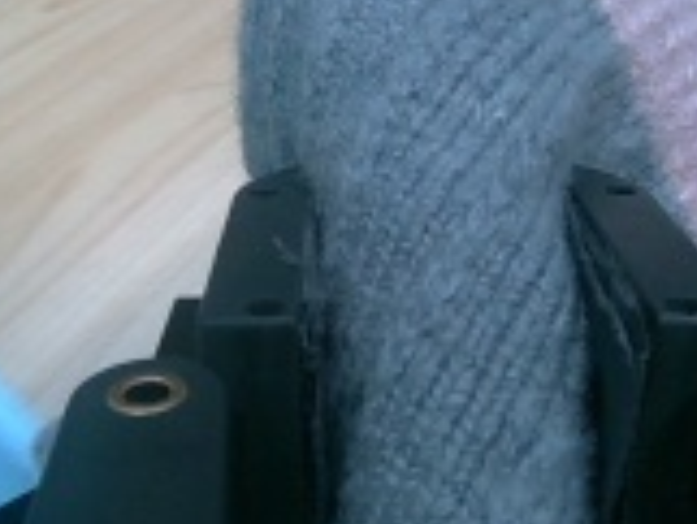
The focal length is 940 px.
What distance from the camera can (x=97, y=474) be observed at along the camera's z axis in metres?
0.07

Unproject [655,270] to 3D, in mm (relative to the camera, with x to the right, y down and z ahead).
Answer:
(28, 1, 85)

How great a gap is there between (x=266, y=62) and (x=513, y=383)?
5.1 cm

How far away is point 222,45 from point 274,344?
0.24 meters

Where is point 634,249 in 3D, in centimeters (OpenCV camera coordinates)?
(2.7, -0.1, 8.9)

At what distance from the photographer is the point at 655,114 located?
0.404ft

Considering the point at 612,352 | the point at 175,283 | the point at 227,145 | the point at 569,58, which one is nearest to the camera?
the point at 612,352

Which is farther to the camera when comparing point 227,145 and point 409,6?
point 227,145

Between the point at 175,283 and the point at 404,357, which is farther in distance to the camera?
the point at 175,283

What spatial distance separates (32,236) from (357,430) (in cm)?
19.4

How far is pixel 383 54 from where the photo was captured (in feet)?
0.34

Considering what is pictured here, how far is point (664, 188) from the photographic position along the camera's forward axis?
0.12 m

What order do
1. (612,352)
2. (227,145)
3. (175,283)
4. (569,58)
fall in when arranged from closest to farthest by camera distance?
(612,352) < (569,58) < (175,283) < (227,145)

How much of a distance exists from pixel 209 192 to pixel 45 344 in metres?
0.06

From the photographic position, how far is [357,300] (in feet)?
0.31

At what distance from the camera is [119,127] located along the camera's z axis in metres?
0.28

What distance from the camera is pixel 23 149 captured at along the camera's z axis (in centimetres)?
27.9

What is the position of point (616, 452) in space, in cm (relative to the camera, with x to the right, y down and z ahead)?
(2.5, 1.7, 8.5)

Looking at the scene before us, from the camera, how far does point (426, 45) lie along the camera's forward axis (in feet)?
0.34

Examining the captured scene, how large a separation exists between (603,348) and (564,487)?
0.01 m

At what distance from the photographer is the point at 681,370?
0.08 m

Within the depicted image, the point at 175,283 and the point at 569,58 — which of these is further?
the point at 175,283

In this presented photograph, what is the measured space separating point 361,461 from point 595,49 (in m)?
0.06
